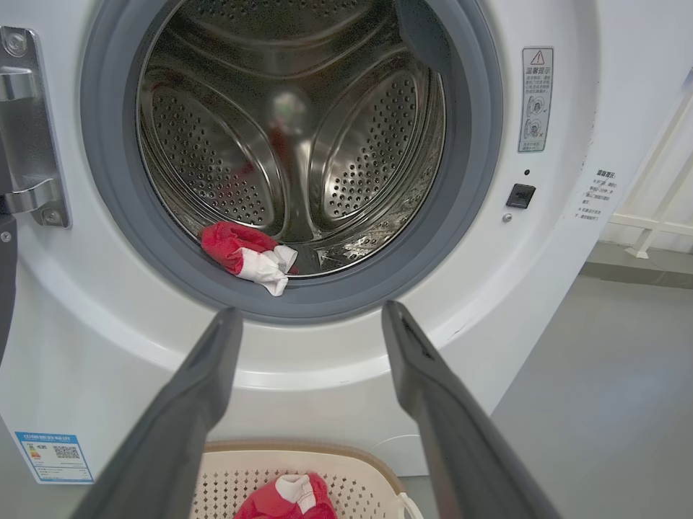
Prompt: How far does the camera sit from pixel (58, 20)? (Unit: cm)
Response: 18.0 cm

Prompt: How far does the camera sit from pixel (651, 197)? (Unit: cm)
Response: 115.8 cm

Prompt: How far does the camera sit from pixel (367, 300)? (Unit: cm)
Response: 34.7 cm

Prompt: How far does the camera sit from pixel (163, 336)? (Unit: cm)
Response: 31.8 cm

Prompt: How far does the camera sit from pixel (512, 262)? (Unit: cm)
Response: 34.4 cm

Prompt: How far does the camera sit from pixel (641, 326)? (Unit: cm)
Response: 100.2 cm

